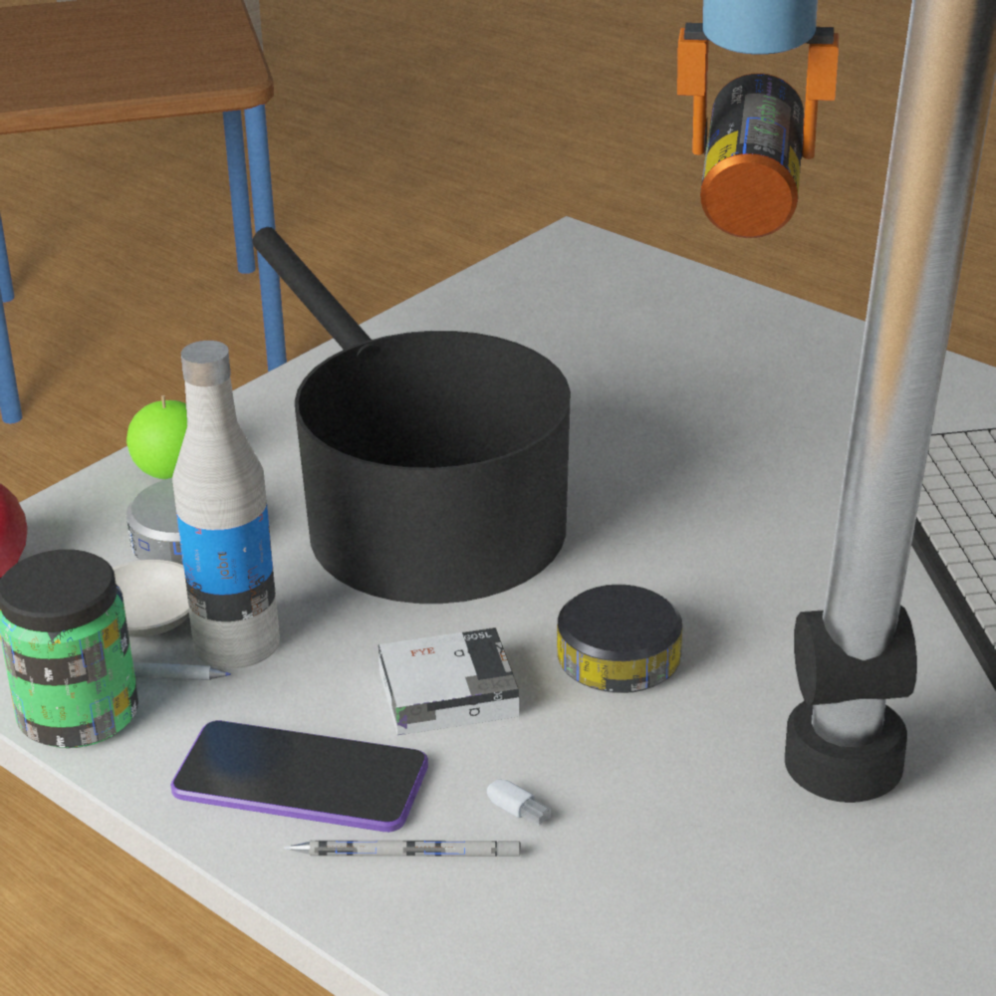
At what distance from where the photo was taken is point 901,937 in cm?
116.7

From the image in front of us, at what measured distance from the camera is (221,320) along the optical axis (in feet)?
10.197

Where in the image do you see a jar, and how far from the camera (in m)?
(67, 648), 1.271 m

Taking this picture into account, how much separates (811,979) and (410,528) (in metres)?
0.437

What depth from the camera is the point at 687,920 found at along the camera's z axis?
1.181m

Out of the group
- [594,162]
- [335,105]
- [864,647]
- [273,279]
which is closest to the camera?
[864,647]

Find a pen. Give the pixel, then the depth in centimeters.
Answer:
(177, 671), 137.5 centimeters

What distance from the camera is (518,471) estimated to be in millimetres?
1409

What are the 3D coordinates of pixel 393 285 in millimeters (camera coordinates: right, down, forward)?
(-164, -335, 3195)

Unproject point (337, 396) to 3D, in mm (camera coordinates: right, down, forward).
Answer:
(-122, -77, 1535)

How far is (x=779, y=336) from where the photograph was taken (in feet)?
5.809

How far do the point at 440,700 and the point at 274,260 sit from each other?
1.507 ft

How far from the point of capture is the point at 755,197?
1.372 metres

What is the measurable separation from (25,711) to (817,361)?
0.761 meters

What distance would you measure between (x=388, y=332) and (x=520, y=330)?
0.381ft

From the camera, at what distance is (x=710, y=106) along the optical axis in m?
3.784

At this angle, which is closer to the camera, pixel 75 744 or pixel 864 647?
pixel 864 647

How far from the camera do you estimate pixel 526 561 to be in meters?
1.458

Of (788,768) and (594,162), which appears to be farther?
(594,162)
